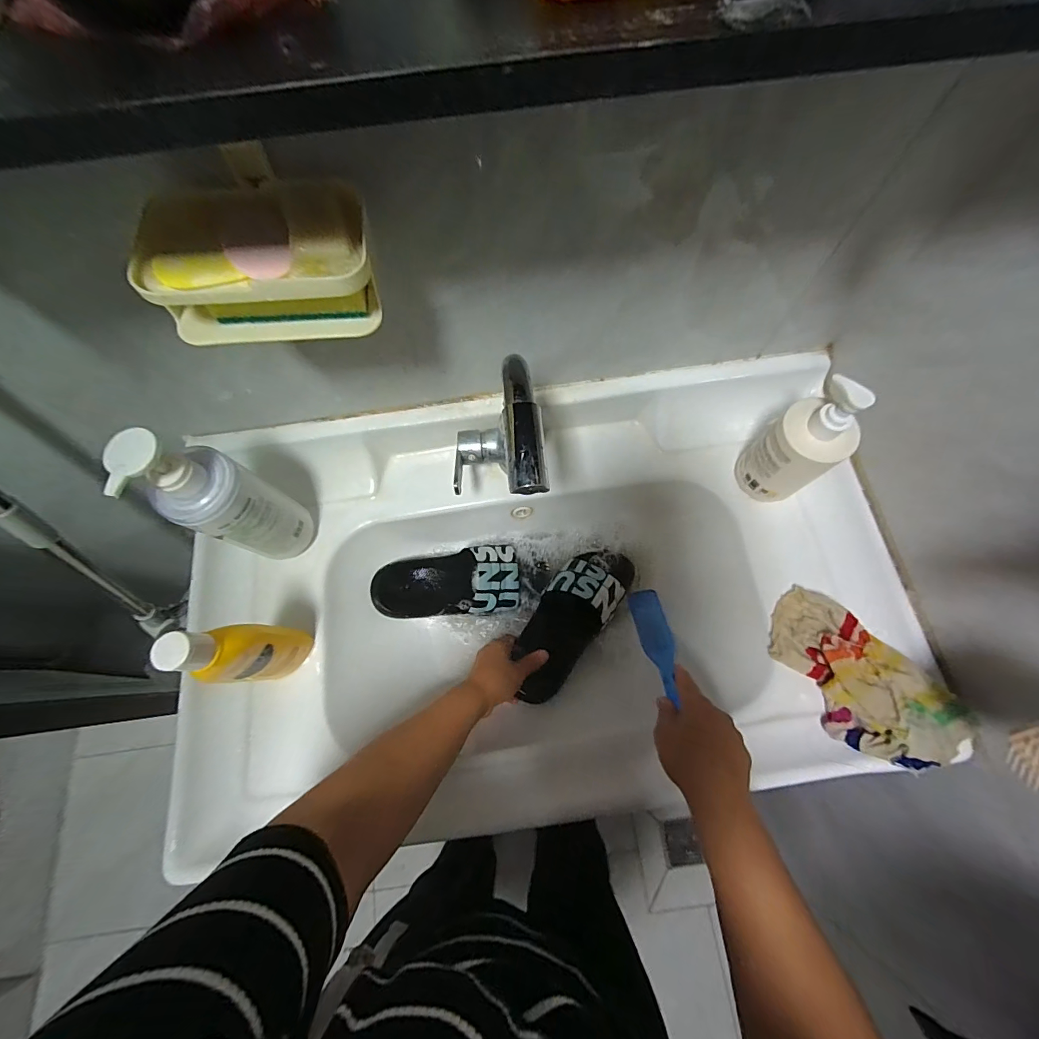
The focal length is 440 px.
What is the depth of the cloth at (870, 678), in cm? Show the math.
Opposite edges: (774, 605), (967, 758)
Actual size parallel to the image plane ~ 26.2 cm
Size in the image = sqrt((967 - 774)**2 + (758 - 605)**2) = 246 px
Distance = focal length * actual size / size in the image = 440 * 26.2 / 246 = 46.9 cm
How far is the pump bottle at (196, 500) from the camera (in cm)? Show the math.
Opposite edges: (102, 453), (315, 534)
Actual size parallel to the image plane ~ 23.9 cm
Size in the image = sqrt((315 - 102)**2 + (534 - 453)**2) = 228 px
Distance = focal length * actual size / size in the image = 440 * 23.9 / 228 = 46.1 cm
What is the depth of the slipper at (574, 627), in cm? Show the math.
Opposite edges: (622, 554), (516, 697)
Actual size parallel to the image plane ~ 24.1 cm
Size in the image = sqrt((622 - 516)**2 + (697 - 554)**2) = 178 px
Distance = focal length * actual size / size in the image = 440 * 24.1 / 178 = 59.6 cm
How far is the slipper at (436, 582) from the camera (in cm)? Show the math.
Opposite edges: (369, 590), (520, 576)
Actual size parallel to the image plane ~ 21.1 cm
Size in the image = sqrt((520 - 369)**2 + (590 - 576)**2) = 152 px
Distance = focal length * actual size / size in the image = 440 * 21.1 / 152 = 61.1 cm
